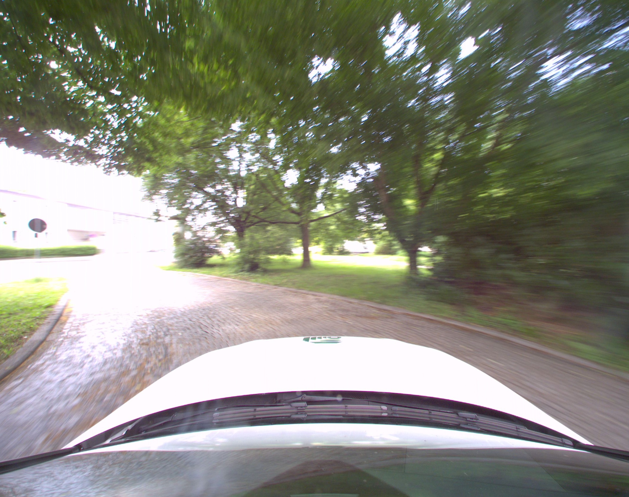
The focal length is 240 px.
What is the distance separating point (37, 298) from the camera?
6931 millimetres

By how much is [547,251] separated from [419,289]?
133 inches

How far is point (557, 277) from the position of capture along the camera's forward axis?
156 inches

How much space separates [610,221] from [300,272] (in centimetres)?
1037

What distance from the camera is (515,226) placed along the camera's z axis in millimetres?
4779

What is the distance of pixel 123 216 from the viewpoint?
44.6 m

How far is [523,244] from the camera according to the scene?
437cm

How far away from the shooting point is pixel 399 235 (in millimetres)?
6312

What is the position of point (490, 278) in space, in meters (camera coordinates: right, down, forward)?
(3.27, 0.59, 4.50)

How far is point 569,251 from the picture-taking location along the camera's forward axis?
3.70 m

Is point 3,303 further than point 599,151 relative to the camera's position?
Yes

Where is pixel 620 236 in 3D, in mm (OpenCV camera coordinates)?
(4332, -155, 3384)

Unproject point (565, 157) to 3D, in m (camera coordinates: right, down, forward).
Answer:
(2.79, -1.00, 2.66)

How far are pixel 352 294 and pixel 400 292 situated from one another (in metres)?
1.39

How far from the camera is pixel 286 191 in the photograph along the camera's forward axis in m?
7.51

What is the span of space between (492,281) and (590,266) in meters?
1.41

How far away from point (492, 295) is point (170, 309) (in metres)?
7.47

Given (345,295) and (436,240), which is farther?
(345,295)

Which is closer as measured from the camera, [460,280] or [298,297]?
[460,280]

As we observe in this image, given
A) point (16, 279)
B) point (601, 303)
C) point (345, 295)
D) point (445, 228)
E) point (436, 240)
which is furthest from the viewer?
point (16, 279)

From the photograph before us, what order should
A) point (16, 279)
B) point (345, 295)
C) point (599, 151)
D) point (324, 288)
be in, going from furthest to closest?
point (16, 279) > point (324, 288) > point (345, 295) > point (599, 151)

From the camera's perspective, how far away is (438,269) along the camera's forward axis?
19.6 ft

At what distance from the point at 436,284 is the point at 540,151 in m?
4.18
